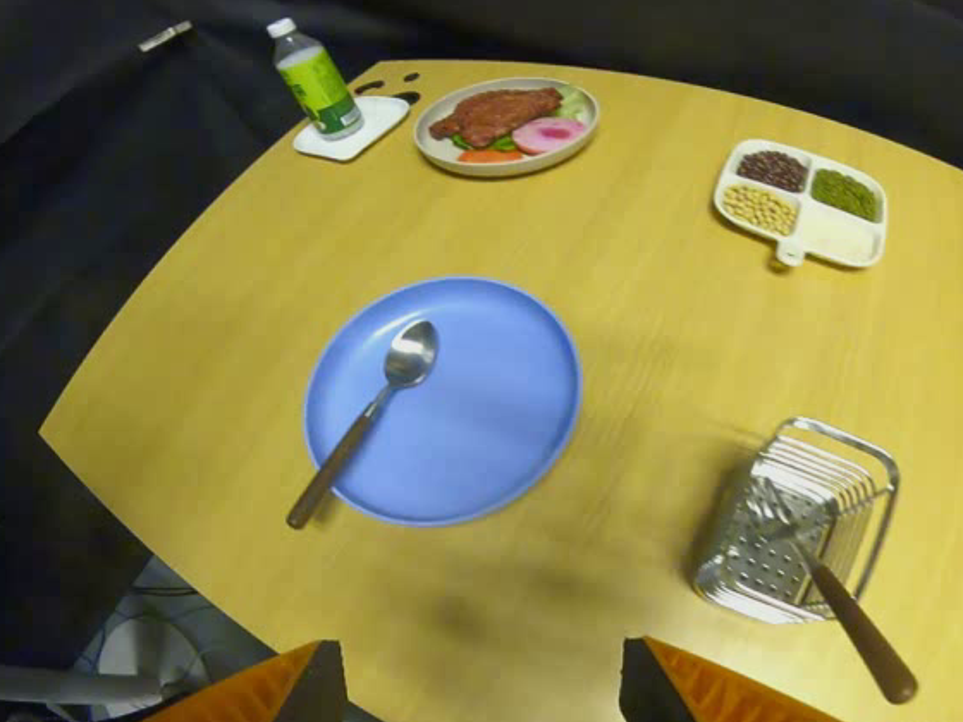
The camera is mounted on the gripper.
How wide is the blue plate, so I know how far to open the claw, in m? Leave out the unit.
Answer: 0.199
So how far away from us is the blue plate in this picture, in m? Leave out the unit.
Answer: 0.378
which one is more distant the spoon or the small bottle
Answer: small bottle
